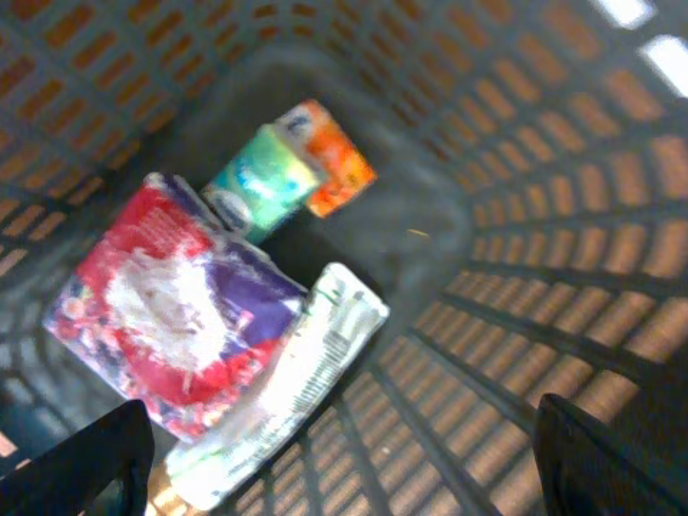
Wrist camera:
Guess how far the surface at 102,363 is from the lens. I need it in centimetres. The surface at 102,363 sits about 29.0 centimetres away.
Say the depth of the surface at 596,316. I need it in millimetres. The depth is 192 millimetres.
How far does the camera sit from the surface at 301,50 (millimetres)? Around 346 millimetres.
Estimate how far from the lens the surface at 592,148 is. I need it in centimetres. Roughly 21.8 centimetres.
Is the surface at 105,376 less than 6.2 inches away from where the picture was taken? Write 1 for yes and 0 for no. 0
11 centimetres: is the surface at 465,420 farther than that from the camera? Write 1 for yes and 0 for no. 1
